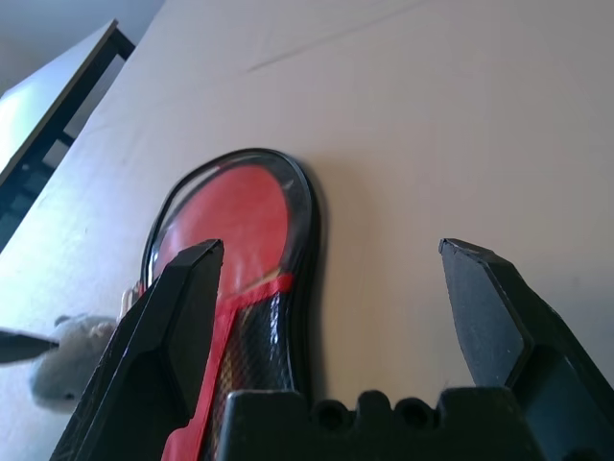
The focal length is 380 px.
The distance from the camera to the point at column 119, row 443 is 2.6 inches.
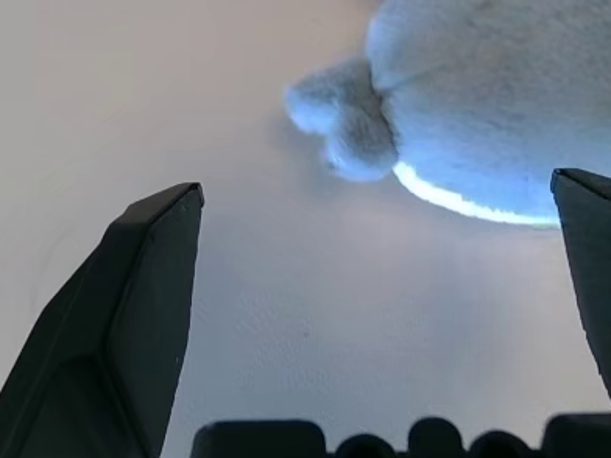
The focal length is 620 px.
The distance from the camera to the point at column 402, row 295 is 7.1 inches.
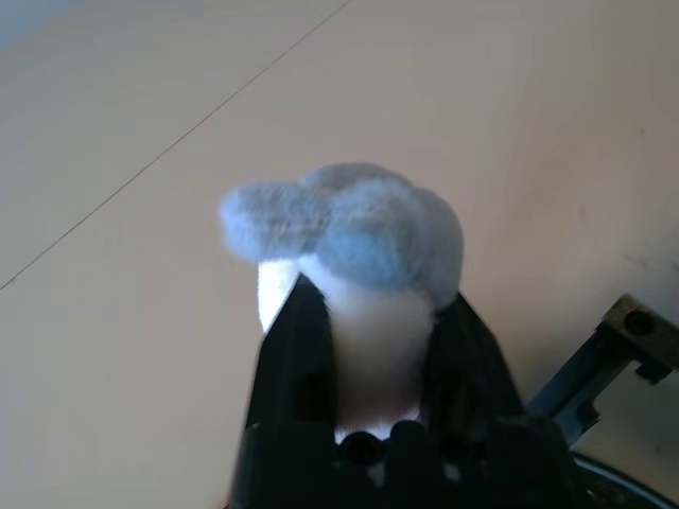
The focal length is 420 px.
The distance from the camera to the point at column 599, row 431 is 6.3 inches.
